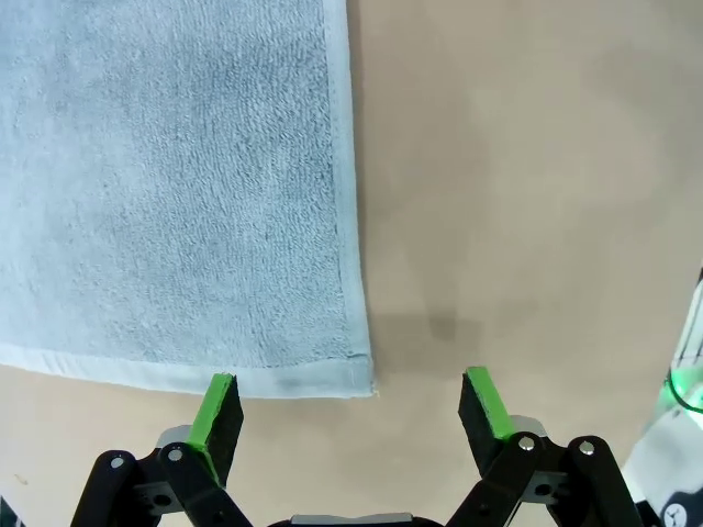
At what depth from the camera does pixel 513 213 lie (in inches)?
5.45

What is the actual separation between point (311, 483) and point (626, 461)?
0.19 metres

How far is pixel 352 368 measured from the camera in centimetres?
16.6

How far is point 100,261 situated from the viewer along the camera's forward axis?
0.15 m

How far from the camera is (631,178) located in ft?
0.42

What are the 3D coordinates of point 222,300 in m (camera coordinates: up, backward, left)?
(-0.012, -0.158, 0.053)

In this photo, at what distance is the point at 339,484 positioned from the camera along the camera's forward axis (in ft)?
0.64

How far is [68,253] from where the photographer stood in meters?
0.15

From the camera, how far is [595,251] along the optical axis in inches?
5.56

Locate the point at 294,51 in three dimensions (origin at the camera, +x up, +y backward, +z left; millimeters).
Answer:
(76, -122, 19)

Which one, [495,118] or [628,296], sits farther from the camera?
[628,296]

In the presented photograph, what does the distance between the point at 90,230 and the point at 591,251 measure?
0.21m

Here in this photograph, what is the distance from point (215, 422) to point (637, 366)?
0.19 m

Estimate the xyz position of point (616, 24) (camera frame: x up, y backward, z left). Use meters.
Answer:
(0.095, -0.107, -0.102)

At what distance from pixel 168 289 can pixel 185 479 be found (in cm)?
9.5

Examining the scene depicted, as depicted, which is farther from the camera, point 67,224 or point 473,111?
point 67,224

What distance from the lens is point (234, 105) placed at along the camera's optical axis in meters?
0.13

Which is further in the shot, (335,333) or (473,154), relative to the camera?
(335,333)

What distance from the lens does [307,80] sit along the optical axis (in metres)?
0.13

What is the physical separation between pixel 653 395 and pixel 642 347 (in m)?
0.04

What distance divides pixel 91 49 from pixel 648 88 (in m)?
0.23
